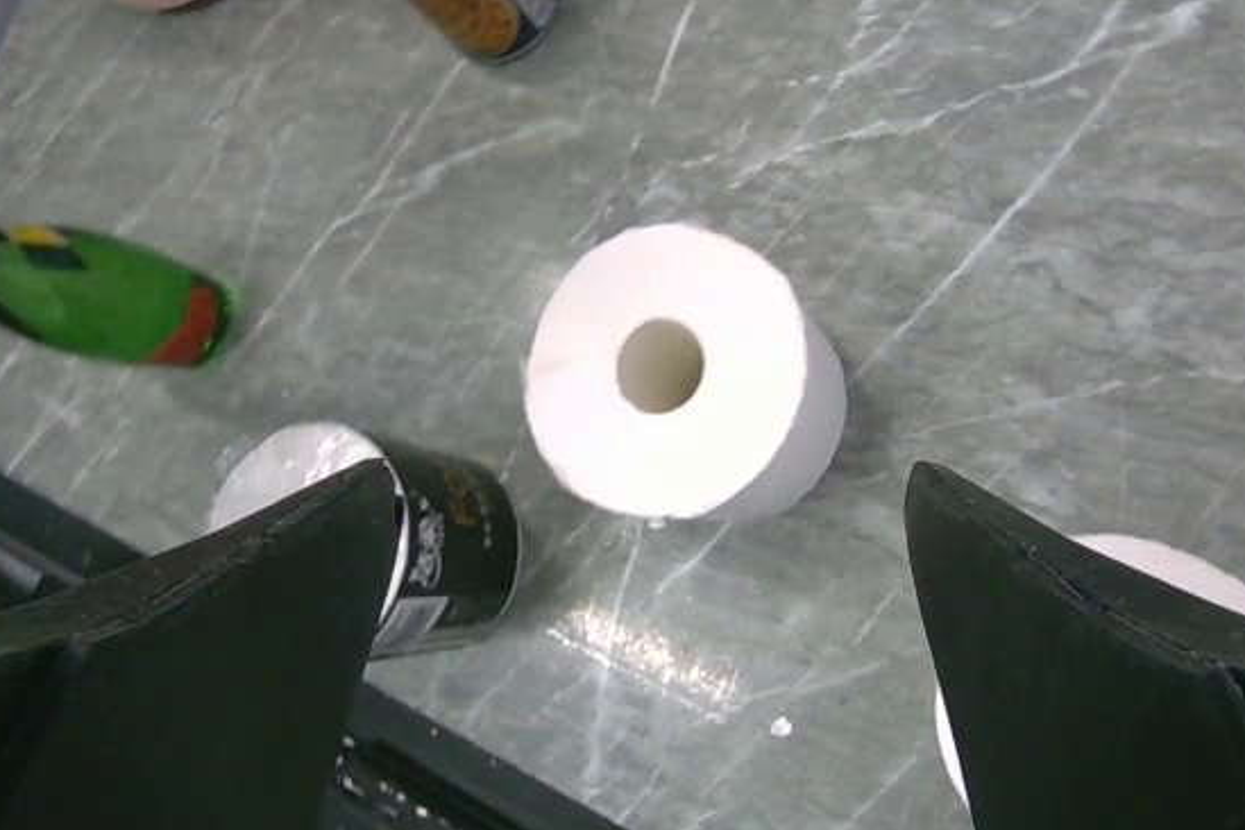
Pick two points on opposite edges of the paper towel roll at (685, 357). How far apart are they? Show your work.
Actual size ~ 10.9 cm
Endpoints: (685, 225), (685, 518)
Size in pixels = 518 - 225 = 293 px
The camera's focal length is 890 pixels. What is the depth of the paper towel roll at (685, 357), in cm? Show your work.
Depth = focal length * actual size / size in pixels = 890 * 10.9 / 293 = 33.1 cm
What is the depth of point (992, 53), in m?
0.418
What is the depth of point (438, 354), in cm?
47.8
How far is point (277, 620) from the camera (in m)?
0.106
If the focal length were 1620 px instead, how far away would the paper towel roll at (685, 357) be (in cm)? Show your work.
Depth = focal length * actual size / size in pixels = 1620 * 10.9 / 293 = 60.3 cm
